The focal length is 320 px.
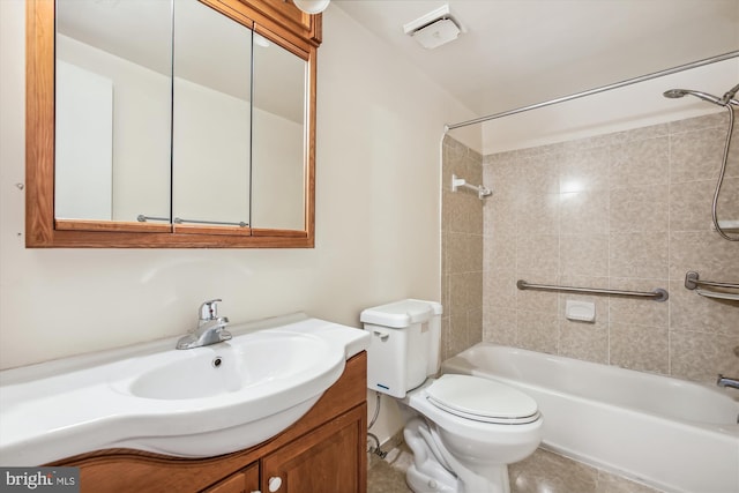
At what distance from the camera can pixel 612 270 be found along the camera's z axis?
7.07 ft

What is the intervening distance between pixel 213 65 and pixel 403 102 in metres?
1.11

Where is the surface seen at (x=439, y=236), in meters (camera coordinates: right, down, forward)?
(0.47, -0.07, 2.20)

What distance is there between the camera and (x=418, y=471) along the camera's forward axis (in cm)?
153

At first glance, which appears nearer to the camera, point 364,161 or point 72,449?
point 72,449

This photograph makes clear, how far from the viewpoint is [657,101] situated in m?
2.01

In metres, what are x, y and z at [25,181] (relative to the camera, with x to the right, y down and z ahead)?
(-0.74, -0.14, 0.70)

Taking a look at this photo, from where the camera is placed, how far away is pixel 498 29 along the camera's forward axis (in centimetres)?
167

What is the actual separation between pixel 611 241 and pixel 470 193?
981 mm

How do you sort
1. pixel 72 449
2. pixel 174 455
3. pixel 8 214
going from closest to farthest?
pixel 72 449 → pixel 174 455 → pixel 8 214

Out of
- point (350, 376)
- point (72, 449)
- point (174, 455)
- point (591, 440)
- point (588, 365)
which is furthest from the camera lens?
point (588, 365)

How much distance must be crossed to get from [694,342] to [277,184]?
8.07ft

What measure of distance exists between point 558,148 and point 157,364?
266 cm

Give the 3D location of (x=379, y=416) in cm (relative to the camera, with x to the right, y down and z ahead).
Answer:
(5, 91, 174)

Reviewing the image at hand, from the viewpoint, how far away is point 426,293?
2062mm

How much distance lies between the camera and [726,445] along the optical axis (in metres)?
1.35

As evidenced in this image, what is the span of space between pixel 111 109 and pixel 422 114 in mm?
1623

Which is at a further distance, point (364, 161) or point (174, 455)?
point (364, 161)

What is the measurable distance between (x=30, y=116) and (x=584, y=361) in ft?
9.46

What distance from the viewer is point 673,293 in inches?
76.7

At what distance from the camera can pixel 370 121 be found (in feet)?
5.42

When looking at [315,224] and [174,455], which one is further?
[315,224]

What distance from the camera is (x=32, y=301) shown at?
2.48 feet
